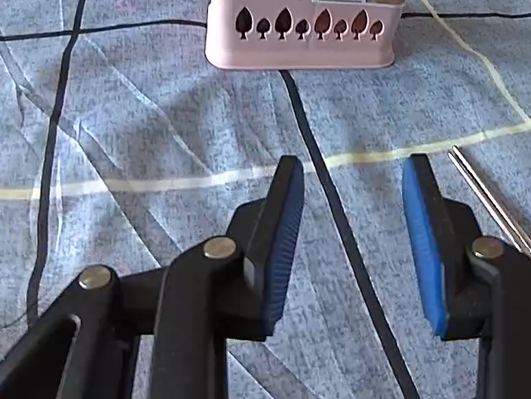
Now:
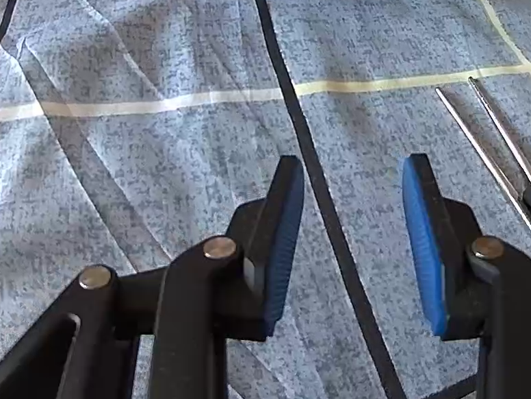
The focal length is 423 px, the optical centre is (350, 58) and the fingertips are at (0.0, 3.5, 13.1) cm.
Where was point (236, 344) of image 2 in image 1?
[284, 371]
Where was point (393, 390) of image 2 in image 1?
out of view
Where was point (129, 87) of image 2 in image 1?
[181, 164]
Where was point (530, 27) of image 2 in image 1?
out of view
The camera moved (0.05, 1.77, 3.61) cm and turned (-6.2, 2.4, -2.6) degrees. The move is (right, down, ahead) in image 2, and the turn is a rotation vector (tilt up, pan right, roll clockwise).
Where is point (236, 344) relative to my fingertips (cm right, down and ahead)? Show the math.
In image 1: (284, 371)
Lens distortion: too large to triangulate
Depth by eye: about 11.8 cm
Right of the camera: about -4.0 cm
Down from the camera: about 9.9 cm
From the fingertips = (right, down, depth) - fingertips = (-4.0, 9.9, 11.8) - (0.0, 3.5, 13.1) = (-4.0, 6.4, -1.3) cm
Would closing now pinch that exact spot? no
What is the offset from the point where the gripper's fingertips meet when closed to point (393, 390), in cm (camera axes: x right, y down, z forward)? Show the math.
In image 1: out of view, so can't triangulate
Depth by eye: about 11.7 cm
Right of the camera: about 1.6 cm
Down from the camera: about 11.9 cm
From the fingertips = (right, down, depth) - fingertips = (1.6, 11.9, 11.7) - (0.0, 3.5, 13.1) = (1.6, 8.4, -1.4) cm
Would closing now pinch that exact spot? no
